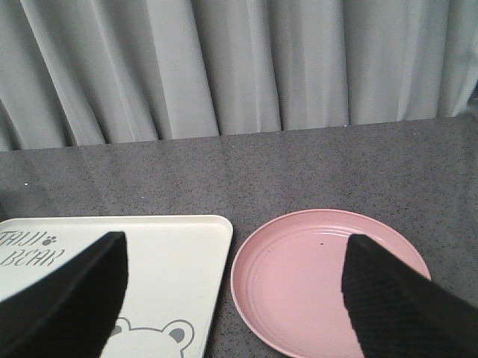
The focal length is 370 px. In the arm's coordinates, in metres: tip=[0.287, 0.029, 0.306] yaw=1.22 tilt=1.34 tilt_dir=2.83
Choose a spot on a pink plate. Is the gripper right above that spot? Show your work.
Pink plate: pixel (286, 276)
Going straight down, the gripper lands: below the image
Offset right in the image ≈ 0.016 m
Offset up in the image ≈ 0.194 m
Image right, in the arm's axes = (cos(yaw), sin(yaw)) = (cos(1.22), sin(1.22)) = (0.344, 0.939)
Image up, in the arm's axes = (-sin(yaw), cos(yaw)) = (-0.939, 0.344)
Move = offset right × image right + offset up × image up = 0.016 × (0.344, 0.939) + 0.194 × (-0.939, 0.344) = (-0.177, 0.082) m
New position = tip + move = (0.287, 0.029) + (-0.177, 0.082) = (0.110, 0.111) m
Length of the move = √((-0.177)² + 0.082²) = 0.195 m
Lined up (within 0.02 m)? 0.195 ≥ 0.02, so no
